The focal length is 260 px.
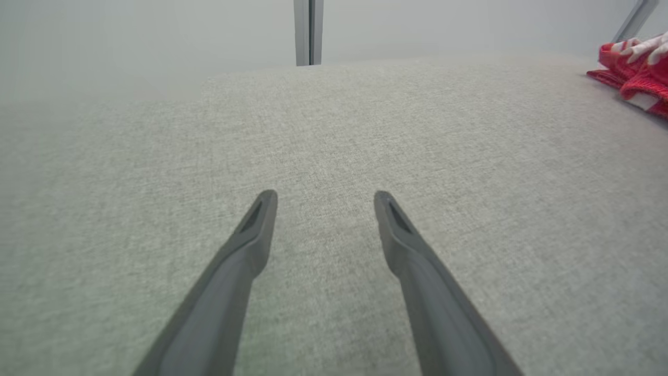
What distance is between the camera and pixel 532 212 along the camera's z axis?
0.435 feet

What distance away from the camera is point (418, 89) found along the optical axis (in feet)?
0.746

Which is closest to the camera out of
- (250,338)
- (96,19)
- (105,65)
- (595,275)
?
(250,338)

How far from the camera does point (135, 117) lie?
0.631 feet

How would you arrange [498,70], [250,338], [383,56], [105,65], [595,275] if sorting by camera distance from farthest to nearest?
[383,56] → [105,65] → [498,70] → [595,275] → [250,338]

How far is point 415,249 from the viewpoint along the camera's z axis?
2.97 inches

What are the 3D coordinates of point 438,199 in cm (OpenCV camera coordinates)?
(5.6, 1.0, 13.6)

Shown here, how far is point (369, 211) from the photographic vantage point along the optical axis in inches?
5.07

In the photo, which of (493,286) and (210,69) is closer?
(493,286)

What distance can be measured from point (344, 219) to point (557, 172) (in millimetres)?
139

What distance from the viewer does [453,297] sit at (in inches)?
2.43

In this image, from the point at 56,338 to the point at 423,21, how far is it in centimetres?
75.3

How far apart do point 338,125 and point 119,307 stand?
0.497 feet

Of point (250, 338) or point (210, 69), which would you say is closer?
point (250, 338)

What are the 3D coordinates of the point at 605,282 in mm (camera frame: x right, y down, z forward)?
(122, 46, 108)

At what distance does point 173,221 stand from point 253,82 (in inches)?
6.39

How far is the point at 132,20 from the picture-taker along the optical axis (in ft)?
1.407

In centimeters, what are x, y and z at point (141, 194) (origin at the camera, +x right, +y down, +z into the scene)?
(-10.2, 0.8, 13.3)

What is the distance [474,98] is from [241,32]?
0.471 m

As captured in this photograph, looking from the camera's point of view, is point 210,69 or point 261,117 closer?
point 261,117

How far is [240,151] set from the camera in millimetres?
160

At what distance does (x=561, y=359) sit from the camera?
89mm

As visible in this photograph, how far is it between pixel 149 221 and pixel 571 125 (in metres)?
0.293
